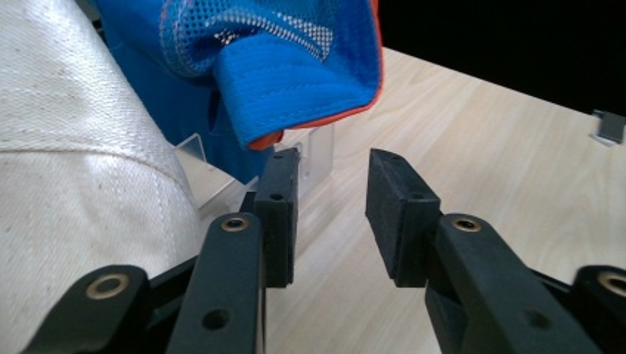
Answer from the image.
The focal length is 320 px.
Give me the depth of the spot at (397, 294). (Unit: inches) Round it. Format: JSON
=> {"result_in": 9}
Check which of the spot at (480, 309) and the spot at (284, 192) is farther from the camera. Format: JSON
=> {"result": "spot at (284, 192)"}
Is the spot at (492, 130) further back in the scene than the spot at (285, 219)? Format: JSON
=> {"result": true}
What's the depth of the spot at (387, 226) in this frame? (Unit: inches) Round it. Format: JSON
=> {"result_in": 4}
